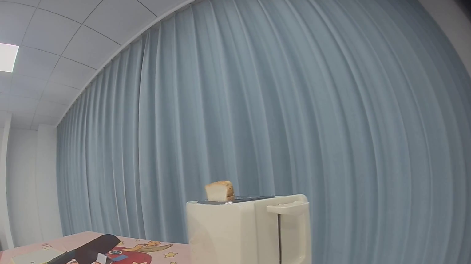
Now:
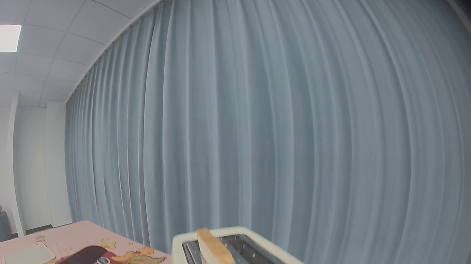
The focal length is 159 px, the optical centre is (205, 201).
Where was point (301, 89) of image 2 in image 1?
[273, 102]
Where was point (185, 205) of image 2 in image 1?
[180, 213]
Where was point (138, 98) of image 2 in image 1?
[132, 119]
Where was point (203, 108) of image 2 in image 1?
[192, 125]
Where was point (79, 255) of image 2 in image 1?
[97, 242]
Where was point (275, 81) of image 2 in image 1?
[251, 98]
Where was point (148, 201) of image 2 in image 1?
[145, 213]
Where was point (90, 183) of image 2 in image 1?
[84, 202]
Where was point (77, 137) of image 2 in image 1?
[70, 159]
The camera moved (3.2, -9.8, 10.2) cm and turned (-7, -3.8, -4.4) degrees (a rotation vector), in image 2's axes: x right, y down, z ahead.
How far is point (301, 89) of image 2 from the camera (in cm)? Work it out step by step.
Same point in image 1: (273, 102)
Lens distortion: too large to triangulate
Estimated depth ≈ 59.5 cm
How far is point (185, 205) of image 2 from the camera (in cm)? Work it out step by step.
Same point in image 1: (180, 213)
Lens distortion: small
Without the rotation = (180, 213) rotated by (7, 3.8, 4.4) degrees = (191, 192)
Shift in y = 192 - 205 = -13 px
Pixels from centre = 192 - 201 = -9 px
Depth = (focal length · move down - pixels from centre · move ahead) / shift = (159 · (-9.8) - (-9) · 10.2) / (-13) = (-1558.2 - (-91.8)) / (-13) = -1466.4 / (-13) = 112.8 cm
